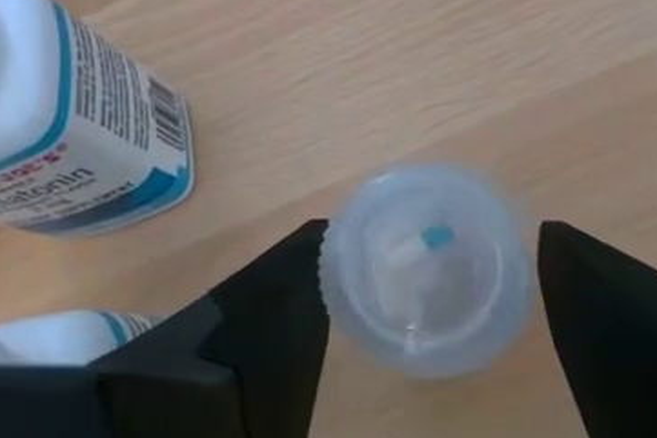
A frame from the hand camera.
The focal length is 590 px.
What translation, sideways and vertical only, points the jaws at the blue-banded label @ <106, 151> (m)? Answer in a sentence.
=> Aiming the tool tip at the blue-banded label @ <106, 151> without moving forward requires 0.071 m to the left and 0.011 m up.
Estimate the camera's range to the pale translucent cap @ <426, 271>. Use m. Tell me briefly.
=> The depth of the pale translucent cap @ <426, 271> is 0.090 m.
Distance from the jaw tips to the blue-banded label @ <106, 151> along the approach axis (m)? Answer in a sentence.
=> For the fingertips to be even with the blue-banded label @ <106, 151>, the arm must advance 0.027 m.
